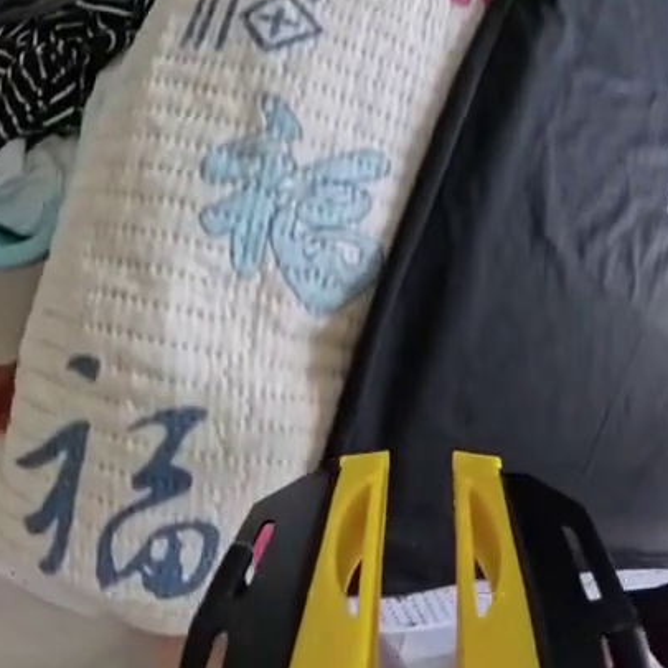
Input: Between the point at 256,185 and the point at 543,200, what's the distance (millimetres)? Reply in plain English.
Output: As the crow flies, the point at 256,185 to the point at 543,200 is 153 millimetres.
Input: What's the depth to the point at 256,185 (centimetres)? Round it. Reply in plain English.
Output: The distance from the camera to the point at 256,185 is 20 centimetres.
